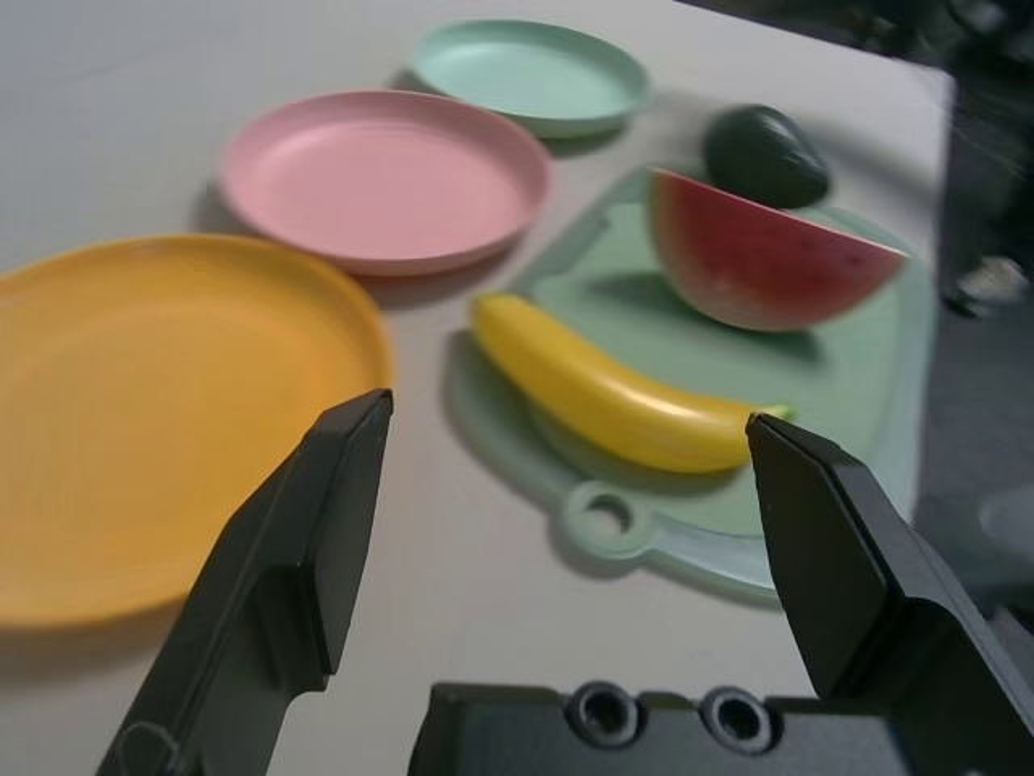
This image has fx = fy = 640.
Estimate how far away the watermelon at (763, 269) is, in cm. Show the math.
Physical size ~ 10.7 cm
Opposite edges: (651, 231), (859, 303)
Apparent size = sqrt((859 - 651)**2 + (303 - 231)**2) = 220 px
Depth = focal length * physical size / apparent size = 640 * 10.7 / 220 = 31.1 cm
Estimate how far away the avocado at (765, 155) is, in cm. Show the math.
Physical size ~ 8.4 cm
Opposite edges: (707, 135), (829, 178)
Apparent size = sqrt((829 - 707)**2 + (178 - 135)**2) = 129 px
Depth = focal length * physical size / apparent size = 640 * 8.4 / 129 = 41.7 cm
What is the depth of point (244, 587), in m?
0.075
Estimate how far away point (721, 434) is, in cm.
26.1
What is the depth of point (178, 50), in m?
0.502
